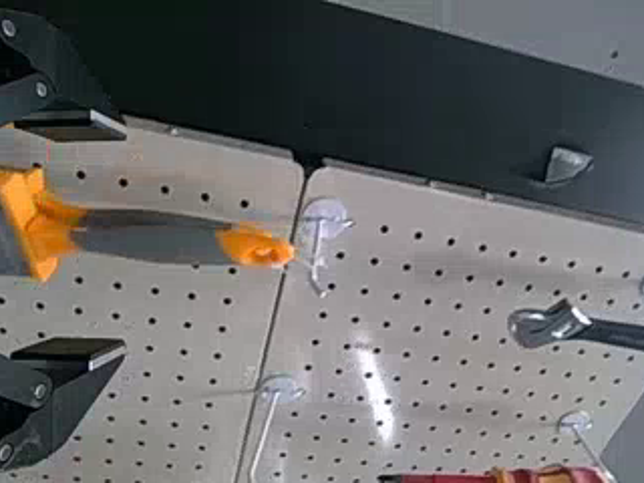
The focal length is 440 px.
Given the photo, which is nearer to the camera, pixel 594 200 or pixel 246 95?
pixel 246 95

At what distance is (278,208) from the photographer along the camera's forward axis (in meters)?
0.33

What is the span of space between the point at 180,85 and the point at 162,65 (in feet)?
0.06

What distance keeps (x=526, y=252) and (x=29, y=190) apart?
362mm

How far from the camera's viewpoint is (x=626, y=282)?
1.314 feet

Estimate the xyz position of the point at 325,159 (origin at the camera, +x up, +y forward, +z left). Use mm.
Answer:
(64, 340, -2)

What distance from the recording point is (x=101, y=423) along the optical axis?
1.314 feet

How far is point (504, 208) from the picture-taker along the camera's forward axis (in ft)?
1.16

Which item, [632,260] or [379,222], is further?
[632,260]

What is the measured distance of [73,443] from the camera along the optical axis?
40.8cm

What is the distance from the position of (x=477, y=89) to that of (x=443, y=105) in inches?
1.13

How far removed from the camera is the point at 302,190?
0.33 m

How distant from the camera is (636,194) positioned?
0.39 metres

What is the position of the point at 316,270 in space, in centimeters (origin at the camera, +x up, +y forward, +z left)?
(-2.4, 35.4, 0.4)

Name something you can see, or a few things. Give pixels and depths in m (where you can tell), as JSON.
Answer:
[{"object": "paintbrush", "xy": [135, 236], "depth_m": 0.229}, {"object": "wrench", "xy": [590, 327], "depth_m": 0.298}, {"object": "clear hook", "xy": [323, 216]}]

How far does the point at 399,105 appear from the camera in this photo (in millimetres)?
334

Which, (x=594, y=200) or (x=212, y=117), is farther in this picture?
(x=594, y=200)

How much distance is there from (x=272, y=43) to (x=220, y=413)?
32.8 cm
